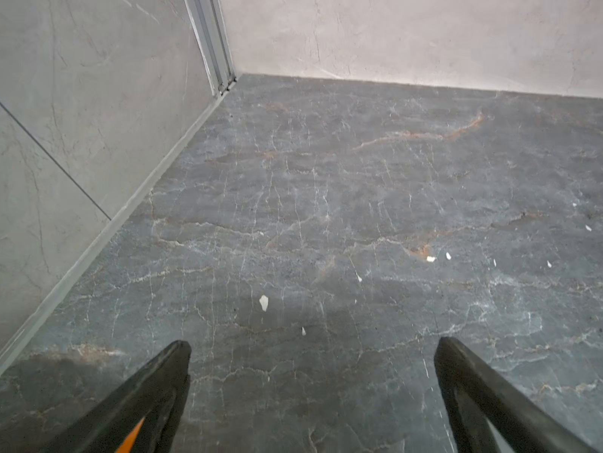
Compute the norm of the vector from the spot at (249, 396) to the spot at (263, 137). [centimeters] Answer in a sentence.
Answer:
The spot at (249, 396) and the spot at (263, 137) are 23.7 centimeters apart.
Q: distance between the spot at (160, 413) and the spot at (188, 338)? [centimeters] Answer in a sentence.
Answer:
Measured in 3D, the distance from the spot at (160, 413) to the spot at (188, 338) is 9.1 centimeters.
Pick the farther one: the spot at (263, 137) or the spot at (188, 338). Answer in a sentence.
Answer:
Comparing the spot at (263, 137) with the spot at (188, 338), the object at greater depth is the spot at (263, 137).
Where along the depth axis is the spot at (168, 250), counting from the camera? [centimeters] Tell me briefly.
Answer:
The spot at (168, 250) sits 21.3 centimeters from the camera.
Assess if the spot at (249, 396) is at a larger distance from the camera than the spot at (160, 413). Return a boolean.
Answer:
True
